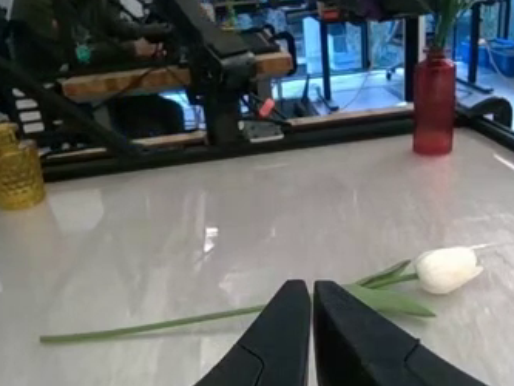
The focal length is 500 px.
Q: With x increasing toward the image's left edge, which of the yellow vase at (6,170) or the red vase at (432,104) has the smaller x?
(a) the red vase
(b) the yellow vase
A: a
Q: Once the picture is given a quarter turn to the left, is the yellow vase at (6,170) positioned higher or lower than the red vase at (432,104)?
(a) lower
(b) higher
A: a
